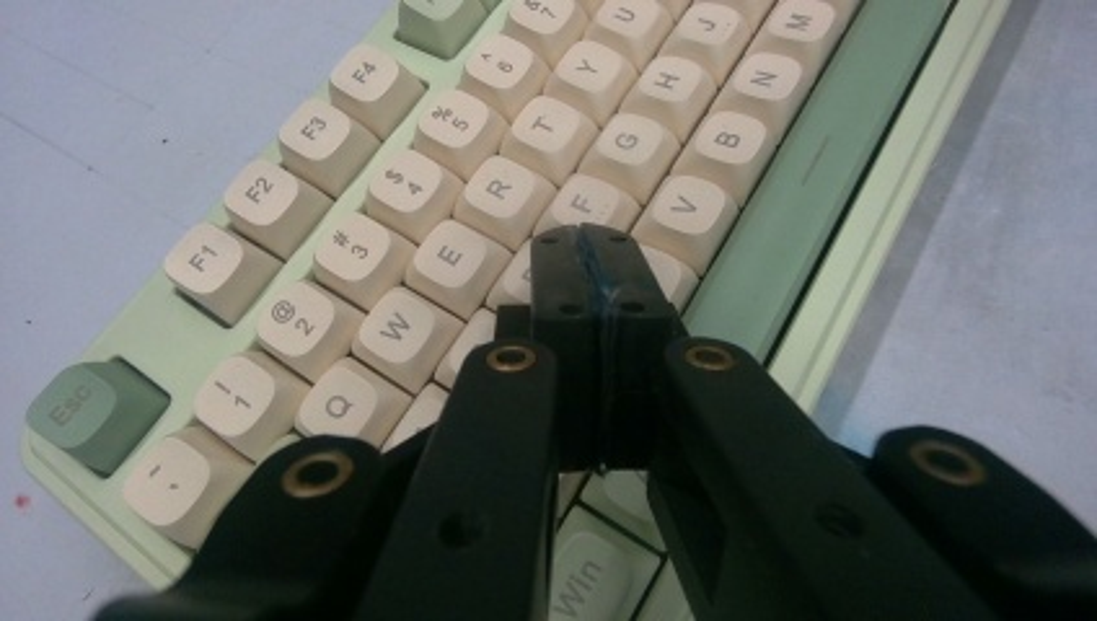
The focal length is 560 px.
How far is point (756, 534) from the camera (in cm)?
5.4
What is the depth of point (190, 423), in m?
0.117
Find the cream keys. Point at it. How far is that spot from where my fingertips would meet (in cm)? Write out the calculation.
Where the fingertips would meet: at (574, 286), depth ≈ 10.8 cm
Cream keys: at (441, 182), depth ≈ 12.4 cm
Ahead = object depth - fingertip depth = 12.4 - 10.8 = 1.6 cm
Right of the fingertips ≈ -2.9 cm
Down from the fingertips ≈ -2.4 cm
Distance = √(ahead² + right² + down²) = √(1.6² + (-2.9)² + (-2.4)²) = 4.1 cm
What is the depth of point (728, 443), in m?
0.062
